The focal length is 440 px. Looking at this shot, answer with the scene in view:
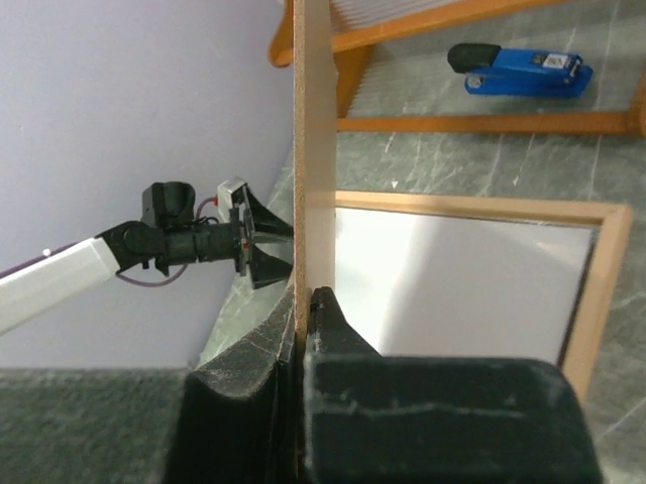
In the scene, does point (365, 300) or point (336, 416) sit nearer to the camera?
point (336, 416)

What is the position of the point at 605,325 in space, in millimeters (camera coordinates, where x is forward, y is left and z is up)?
(366, -239, -71)

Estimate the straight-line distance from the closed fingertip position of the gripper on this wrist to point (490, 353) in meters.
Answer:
0.342

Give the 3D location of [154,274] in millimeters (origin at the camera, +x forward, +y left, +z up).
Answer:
(795, 304, -59)

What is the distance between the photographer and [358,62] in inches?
29.91

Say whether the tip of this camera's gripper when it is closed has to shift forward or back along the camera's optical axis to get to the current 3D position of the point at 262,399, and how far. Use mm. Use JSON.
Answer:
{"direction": "back", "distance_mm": 100}

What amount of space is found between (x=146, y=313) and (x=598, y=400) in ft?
2.330

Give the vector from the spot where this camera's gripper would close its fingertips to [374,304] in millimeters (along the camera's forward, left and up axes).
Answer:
(419, -71, -62)

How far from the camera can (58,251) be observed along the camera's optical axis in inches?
20.60

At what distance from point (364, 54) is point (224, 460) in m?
0.803

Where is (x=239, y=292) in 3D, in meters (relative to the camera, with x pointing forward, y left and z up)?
(0.836, 0.158, -0.097)

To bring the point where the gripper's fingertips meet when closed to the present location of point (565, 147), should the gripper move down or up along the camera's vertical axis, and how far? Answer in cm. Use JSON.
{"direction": "up", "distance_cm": 11.6}

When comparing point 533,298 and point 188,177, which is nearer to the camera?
point 533,298

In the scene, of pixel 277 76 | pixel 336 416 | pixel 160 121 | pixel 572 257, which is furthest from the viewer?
pixel 277 76

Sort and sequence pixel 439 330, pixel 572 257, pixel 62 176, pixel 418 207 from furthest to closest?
pixel 62 176 → pixel 418 207 → pixel 439 330 → pixel 572 257

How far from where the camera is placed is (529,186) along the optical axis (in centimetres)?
46.2

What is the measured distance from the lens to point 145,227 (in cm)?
58.4

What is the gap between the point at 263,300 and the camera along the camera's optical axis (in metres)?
0.766

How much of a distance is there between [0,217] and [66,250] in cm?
21.6

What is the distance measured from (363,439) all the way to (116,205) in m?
0.793

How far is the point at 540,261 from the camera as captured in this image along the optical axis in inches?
16.76

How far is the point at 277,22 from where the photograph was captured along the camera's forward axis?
834mm

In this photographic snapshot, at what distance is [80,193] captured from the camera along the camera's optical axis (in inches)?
27.68

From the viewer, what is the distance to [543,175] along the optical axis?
454 millimetres

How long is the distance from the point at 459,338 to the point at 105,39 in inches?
26.62

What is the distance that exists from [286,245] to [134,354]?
1.163 feet
